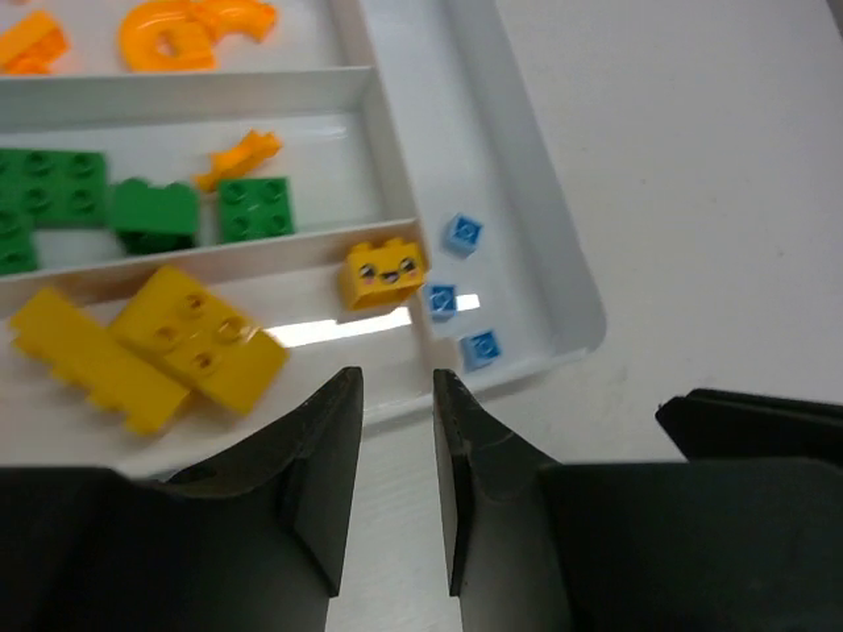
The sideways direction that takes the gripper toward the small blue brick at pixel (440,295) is right.
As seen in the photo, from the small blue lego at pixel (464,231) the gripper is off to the left.
